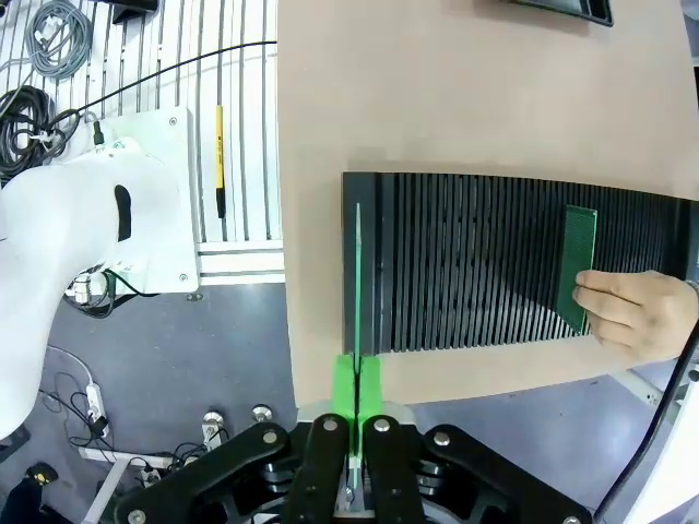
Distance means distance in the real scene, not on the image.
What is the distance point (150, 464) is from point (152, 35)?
1.656 m

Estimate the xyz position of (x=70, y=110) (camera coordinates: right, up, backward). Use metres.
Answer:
(-0.394, 0.228, -0.416)

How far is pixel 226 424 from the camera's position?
1421 mm

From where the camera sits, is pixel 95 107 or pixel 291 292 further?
pixel 95 107

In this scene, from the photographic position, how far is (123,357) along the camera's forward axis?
1319 mm

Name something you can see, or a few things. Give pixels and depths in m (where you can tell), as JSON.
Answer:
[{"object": "long black ribbed rack", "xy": [492, 263], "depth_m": 0.380}, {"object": "green BCB", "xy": [357, 284]}]

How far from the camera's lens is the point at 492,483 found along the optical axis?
81 millimetres

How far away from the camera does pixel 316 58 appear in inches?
13.27

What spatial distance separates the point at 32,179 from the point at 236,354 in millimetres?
1185

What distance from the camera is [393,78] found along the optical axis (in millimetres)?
349

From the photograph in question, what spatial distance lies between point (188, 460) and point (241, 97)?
1526mm

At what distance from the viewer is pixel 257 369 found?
137.4 centimetres

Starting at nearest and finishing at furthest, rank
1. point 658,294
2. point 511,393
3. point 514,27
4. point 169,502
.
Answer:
point 169,502
point 658,294
point 514,27
point 511,393

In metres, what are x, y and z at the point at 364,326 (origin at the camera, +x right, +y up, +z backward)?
(0.013, -0.051, -0.361)

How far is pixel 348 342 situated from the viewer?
37.5cm

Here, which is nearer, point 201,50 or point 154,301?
point 201,50

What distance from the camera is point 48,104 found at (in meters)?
0.424

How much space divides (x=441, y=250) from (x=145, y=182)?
0.343 metres
